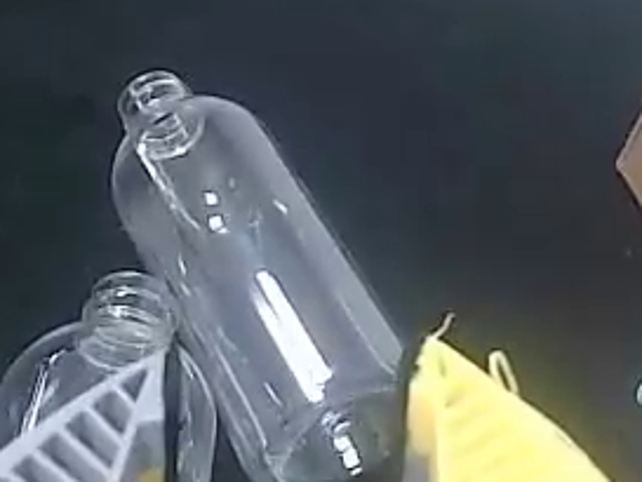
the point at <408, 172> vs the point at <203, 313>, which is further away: the point at <408, 172>
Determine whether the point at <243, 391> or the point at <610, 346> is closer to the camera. the point at <243, 391>
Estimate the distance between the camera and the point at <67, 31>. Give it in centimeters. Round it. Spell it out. thirty-two centimetres
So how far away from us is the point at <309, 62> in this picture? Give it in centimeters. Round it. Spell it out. thirty-four centimetres
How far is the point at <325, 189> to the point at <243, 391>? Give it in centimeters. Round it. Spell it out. ten centimetres
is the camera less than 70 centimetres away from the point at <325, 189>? yep
